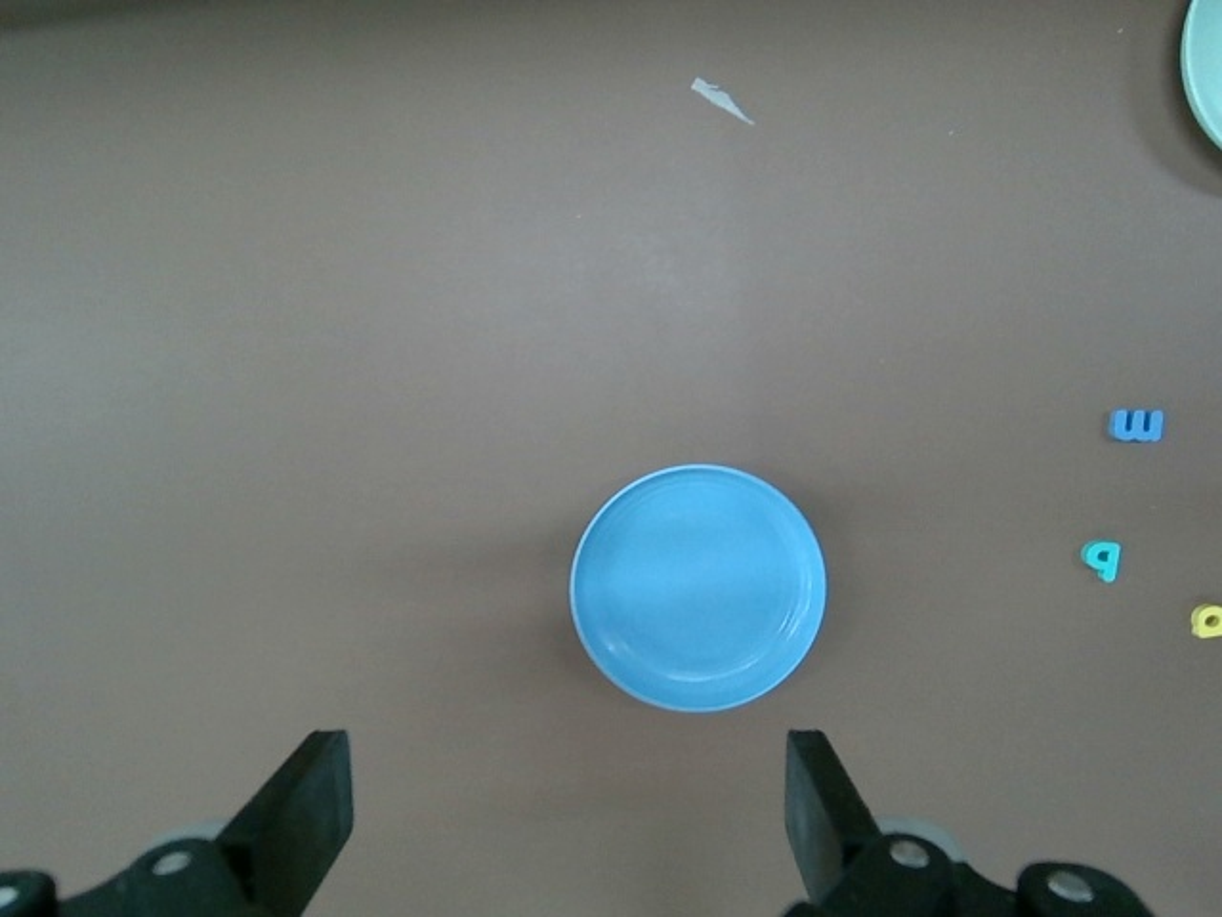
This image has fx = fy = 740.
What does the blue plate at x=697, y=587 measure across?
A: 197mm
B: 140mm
A
